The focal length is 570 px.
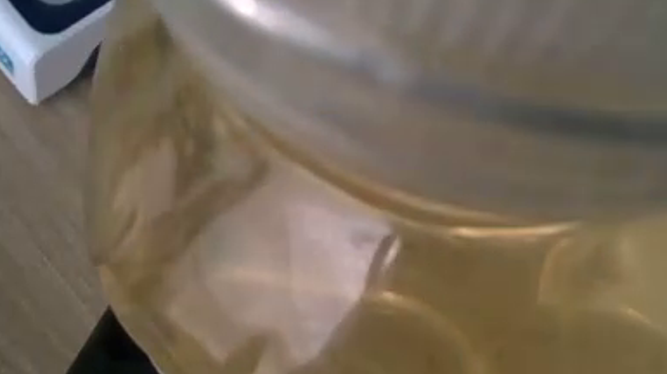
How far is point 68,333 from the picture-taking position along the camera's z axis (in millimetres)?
288

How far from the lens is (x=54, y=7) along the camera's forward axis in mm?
275

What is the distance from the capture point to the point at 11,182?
0.30 m

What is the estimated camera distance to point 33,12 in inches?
10.62

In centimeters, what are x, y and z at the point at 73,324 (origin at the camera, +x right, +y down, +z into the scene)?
(-13.8, 7.3, 29.0)

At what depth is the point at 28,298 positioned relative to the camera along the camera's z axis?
0.937 feet

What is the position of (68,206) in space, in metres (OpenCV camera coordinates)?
(-0.146, 0.011, 0.305)

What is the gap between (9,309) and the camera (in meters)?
0.28

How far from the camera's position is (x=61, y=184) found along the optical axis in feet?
1.01

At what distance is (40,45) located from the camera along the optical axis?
0.27 m

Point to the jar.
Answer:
(453, 305)
